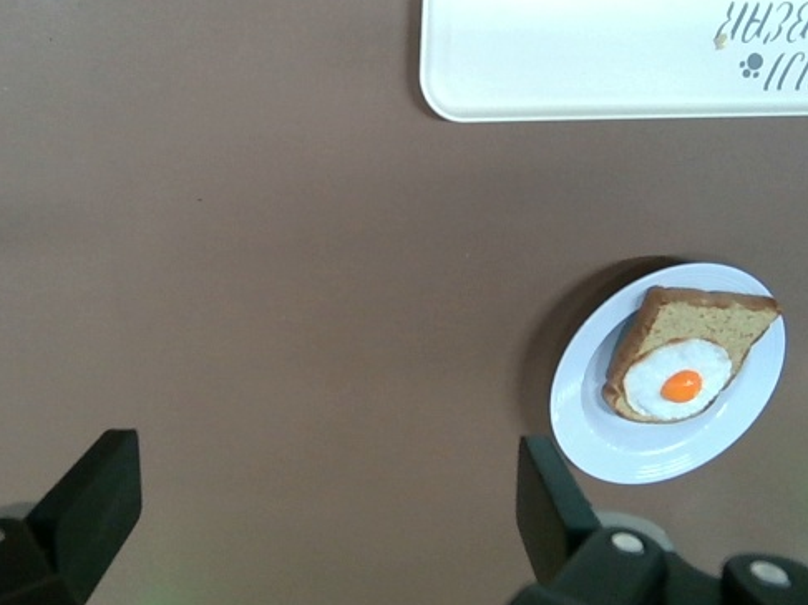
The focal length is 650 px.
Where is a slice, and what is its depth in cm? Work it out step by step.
Position in the image: (681, 320)
Edges: (632, 418), (721, 292)
Span in pixels = sqrt((721 - 632)^2 + (418 - 292)^2) = 154 px
Real span ≈ 13.3 cm
Distance = focal length * real span / span in pixels = 650 * 13.3 / 154 = 56.1 cm
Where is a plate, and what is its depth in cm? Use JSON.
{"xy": [614, 448], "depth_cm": 57.5}
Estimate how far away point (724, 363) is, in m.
0.538
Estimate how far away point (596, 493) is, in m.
0.623
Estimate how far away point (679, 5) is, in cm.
46.6
